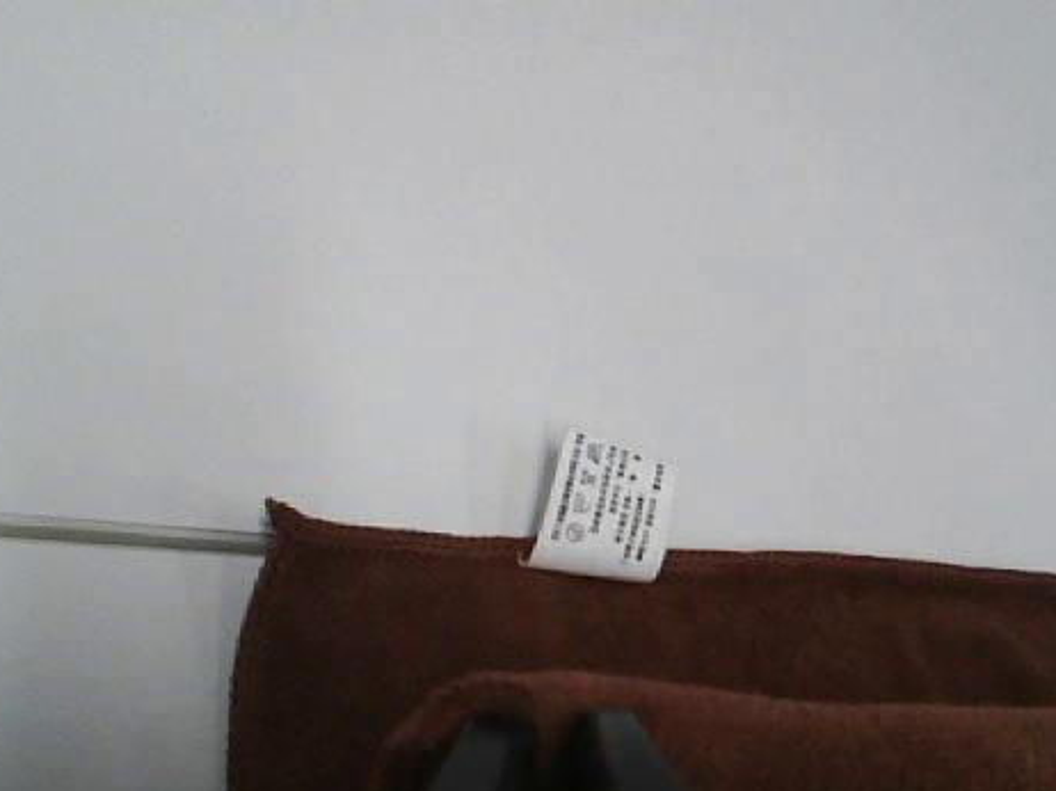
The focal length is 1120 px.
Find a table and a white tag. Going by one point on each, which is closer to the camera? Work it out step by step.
Table: at (37, 526), depth ≈ 18.6 cm
White tag: at (602, 506), depth ≈ 22.5 cm
Comparison: 18.6 < 22.5
Closer to the camera: table
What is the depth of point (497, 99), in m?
0.278
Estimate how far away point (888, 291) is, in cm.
31.0
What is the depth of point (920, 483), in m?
0.281
